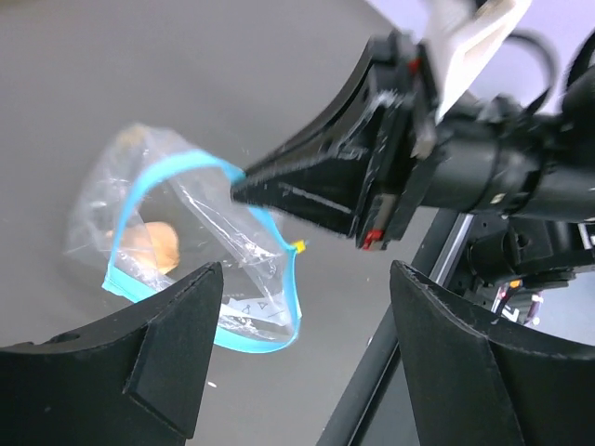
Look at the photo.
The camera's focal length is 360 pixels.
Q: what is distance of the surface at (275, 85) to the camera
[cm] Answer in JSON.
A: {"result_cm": 45.3}
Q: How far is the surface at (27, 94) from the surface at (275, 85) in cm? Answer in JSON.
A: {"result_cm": 26.0}
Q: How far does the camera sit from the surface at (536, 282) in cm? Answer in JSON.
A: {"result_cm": 37.9}
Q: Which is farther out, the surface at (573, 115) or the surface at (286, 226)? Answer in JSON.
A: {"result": "surface at (286, 226)"}
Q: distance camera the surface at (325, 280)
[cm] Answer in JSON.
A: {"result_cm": 40.4}
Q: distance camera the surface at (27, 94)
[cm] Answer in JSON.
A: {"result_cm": 34.8}
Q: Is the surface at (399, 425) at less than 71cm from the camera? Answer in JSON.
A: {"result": true}
